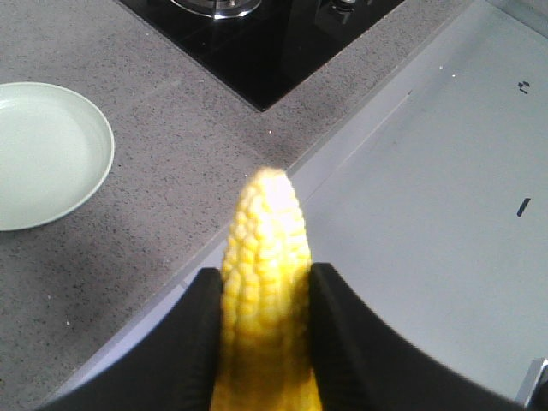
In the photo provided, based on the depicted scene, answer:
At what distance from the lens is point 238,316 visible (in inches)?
4.09

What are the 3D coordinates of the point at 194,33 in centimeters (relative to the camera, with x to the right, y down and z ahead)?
(-10.8, -23.3, 64.5)

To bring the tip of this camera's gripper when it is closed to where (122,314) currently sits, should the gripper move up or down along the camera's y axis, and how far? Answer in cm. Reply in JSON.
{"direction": "down", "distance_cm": 9.3}

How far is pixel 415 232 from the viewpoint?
64.41 inches

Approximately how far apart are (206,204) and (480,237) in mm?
1524

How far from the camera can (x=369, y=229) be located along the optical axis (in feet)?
5.236

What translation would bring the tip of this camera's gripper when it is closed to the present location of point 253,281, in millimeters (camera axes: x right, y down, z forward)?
(-3, -6, -14)

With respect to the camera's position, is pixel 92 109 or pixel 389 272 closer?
pixel 92 109

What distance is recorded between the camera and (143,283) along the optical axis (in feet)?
1.403

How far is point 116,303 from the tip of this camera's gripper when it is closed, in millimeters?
337

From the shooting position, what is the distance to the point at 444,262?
159.5 centimetres

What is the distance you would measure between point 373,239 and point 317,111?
42.28 inches

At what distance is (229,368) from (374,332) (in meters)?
0.041

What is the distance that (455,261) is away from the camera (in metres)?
1.609

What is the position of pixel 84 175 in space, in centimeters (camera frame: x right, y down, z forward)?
(-20.3, -1.3, 47.3)

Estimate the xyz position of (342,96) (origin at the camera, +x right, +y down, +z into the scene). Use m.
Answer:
(0.113, -0.134, 0.630)

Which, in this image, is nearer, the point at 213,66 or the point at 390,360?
the point at 390,360

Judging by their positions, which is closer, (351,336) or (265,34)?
(351,336)

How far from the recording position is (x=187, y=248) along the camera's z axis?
0.457m

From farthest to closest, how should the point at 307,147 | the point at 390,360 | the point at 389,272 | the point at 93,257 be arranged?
1. the point at 389,272
2. the point at 307,147
3. the point at 93,257
4. the point at 390,360

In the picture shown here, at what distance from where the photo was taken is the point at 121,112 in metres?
0.540

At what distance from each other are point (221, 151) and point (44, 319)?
0.879ft

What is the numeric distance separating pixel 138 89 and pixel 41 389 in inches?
14.47

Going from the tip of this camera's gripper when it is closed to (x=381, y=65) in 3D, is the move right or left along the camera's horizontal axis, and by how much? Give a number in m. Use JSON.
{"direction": "right", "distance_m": 0.186}

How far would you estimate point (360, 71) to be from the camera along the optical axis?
0.666 m

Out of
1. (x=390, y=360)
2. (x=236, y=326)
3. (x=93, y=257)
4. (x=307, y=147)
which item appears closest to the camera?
(x=390, y=360)

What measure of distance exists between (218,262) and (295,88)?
276 millimetres
